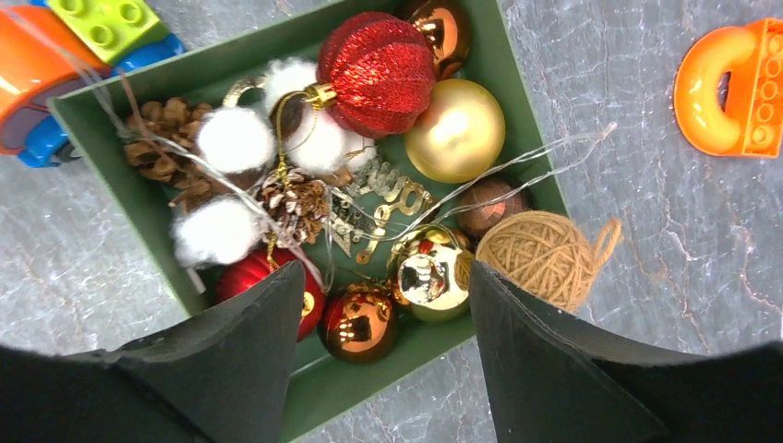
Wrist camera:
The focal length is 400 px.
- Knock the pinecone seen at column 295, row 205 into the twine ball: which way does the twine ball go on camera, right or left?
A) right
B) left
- A
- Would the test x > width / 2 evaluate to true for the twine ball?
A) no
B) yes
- B
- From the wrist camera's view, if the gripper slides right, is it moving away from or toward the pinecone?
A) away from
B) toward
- A
